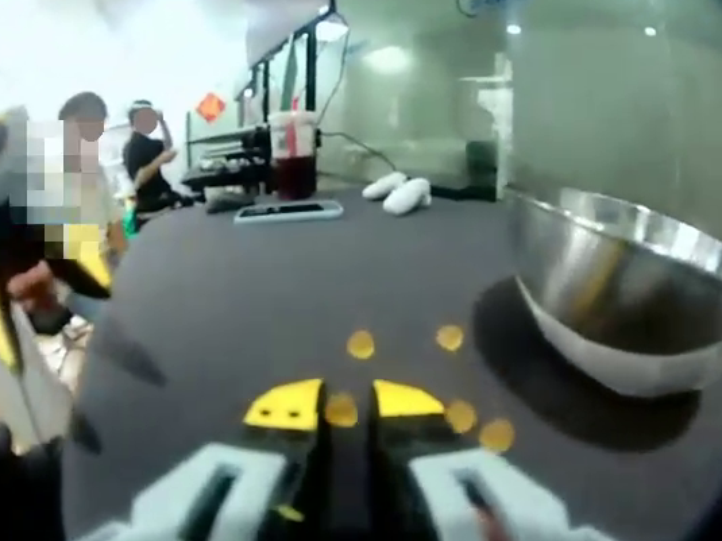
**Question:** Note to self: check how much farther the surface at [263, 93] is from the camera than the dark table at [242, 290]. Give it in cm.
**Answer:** approximately 85.6 cm

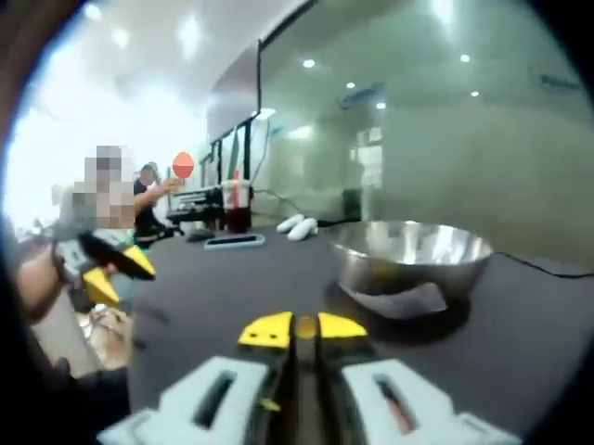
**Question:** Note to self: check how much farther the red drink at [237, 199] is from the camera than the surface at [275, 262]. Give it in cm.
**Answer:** approximately 24.9 cm

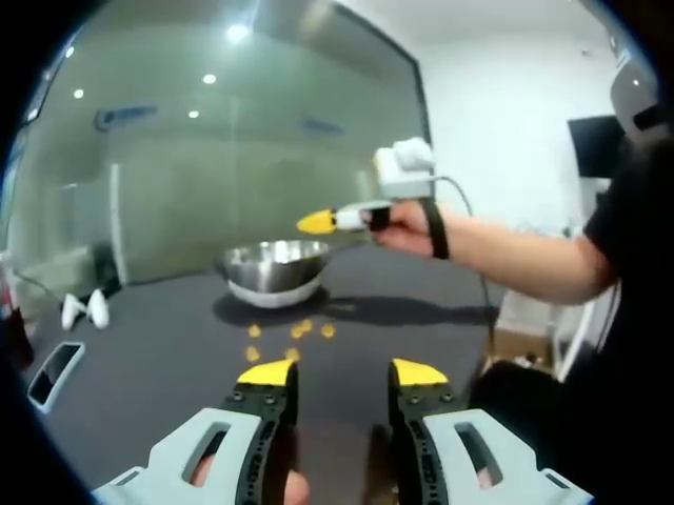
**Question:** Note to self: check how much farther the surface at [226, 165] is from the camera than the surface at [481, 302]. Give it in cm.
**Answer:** approximately 29.7 cm

